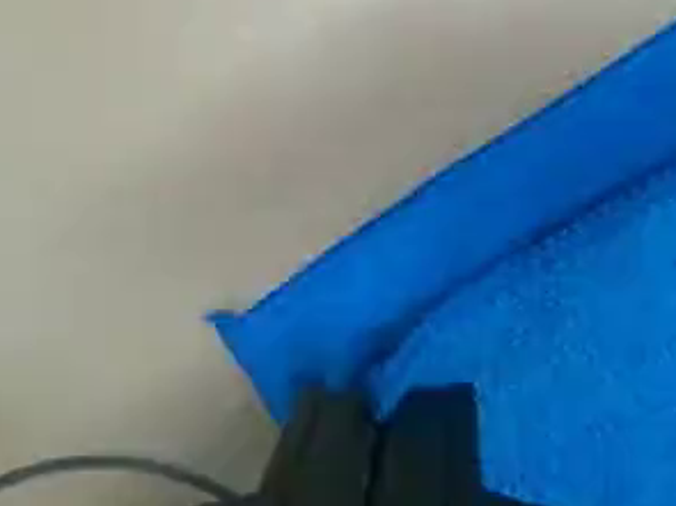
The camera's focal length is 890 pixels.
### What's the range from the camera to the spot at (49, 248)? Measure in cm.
23.9 centimeters.

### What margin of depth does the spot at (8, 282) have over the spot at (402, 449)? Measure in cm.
11.4 centimeters.

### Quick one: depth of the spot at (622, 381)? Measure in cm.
20.4 centimeters.

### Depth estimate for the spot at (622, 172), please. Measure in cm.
20.6 centimeters.

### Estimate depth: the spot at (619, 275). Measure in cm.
19.8 centimeters.

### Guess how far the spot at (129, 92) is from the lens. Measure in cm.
22.4 centimeters.

